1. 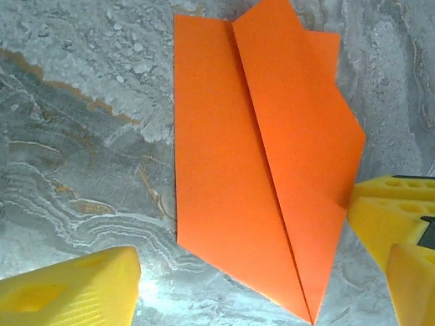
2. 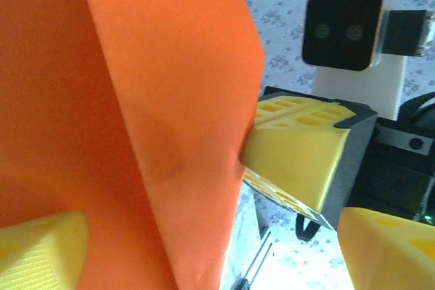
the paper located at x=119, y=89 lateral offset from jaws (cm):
3 left
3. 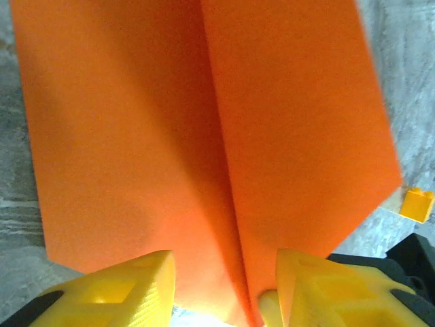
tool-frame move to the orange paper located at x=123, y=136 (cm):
3 left, 4 up and 1 forward
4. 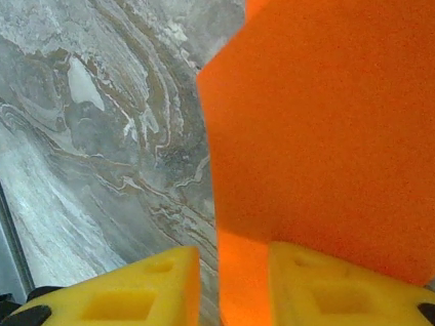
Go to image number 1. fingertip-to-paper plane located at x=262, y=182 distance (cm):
8
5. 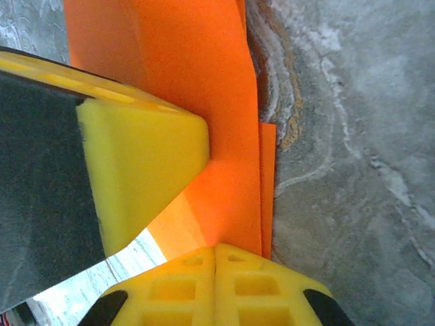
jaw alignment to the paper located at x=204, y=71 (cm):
0 left and 6 up
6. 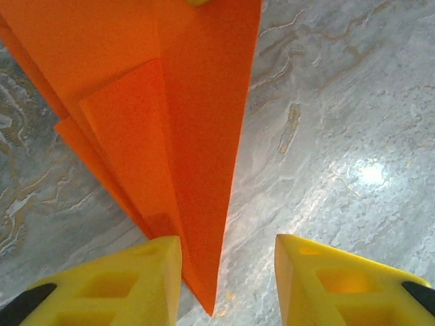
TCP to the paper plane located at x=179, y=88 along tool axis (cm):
5
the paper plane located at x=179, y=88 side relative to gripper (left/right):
left
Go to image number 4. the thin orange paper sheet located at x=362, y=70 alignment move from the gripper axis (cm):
2 right and 5 up
